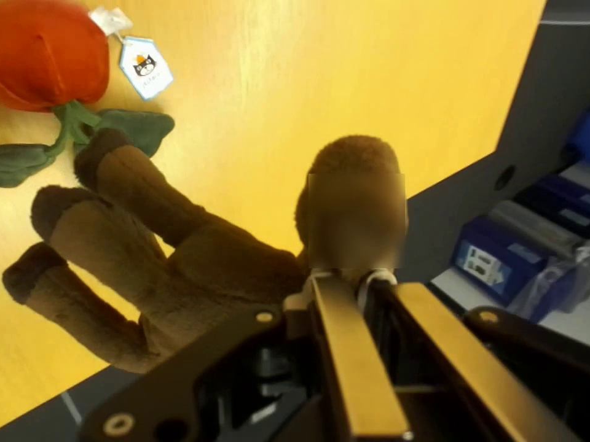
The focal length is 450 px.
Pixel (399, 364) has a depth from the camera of 127 millimetres.
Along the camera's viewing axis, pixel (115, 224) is 179 millimetres out.
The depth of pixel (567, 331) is 3400 millimetres.
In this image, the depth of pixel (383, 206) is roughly 142 millimetres.
